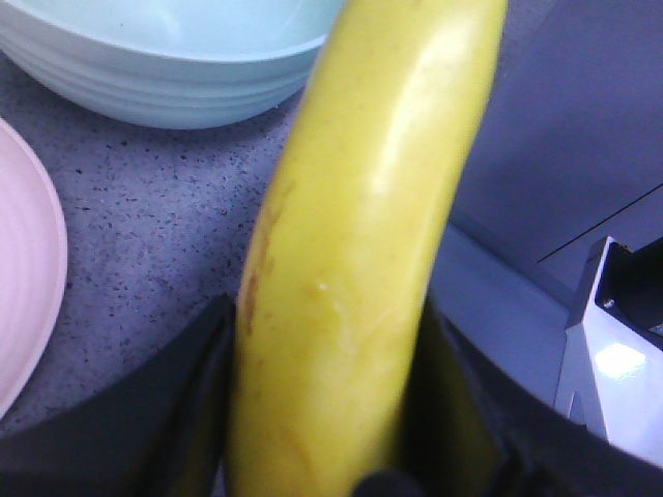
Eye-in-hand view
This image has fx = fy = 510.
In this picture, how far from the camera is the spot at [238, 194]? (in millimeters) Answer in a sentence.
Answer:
The spot at [238, 194] appears at a camera distance of 271 millimeters.
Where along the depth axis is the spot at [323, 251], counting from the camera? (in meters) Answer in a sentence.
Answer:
Seen from the camera, the spot at [323, 251] lies at a depth of 0.095 meters.
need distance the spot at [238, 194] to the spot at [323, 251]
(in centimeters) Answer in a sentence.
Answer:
The spot at [323, 251] lies at a distance from the spot at [238, 194] of about 18.4 centimeters.
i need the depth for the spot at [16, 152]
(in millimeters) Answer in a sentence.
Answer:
The camera is separated from the spot at [16, 152] by 218 millimeters.
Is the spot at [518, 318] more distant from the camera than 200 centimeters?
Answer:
No.
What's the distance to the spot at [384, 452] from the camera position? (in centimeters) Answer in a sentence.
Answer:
Looking through the camera, the spot at [384, 452] is about 9.8 centimeters away.
